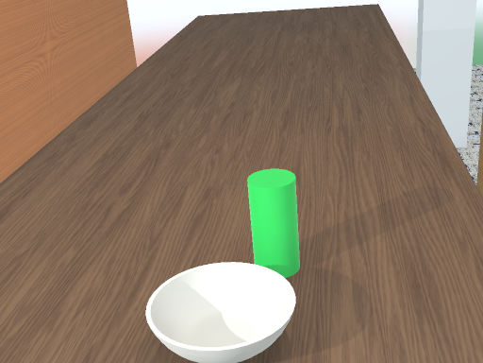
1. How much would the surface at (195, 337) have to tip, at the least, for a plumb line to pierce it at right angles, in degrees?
0
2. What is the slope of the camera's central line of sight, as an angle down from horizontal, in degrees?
23
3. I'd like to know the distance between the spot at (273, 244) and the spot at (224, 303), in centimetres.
5.8
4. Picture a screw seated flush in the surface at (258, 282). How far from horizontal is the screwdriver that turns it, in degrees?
28
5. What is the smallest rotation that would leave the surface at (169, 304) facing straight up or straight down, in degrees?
59
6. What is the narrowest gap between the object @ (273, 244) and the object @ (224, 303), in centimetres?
2.9
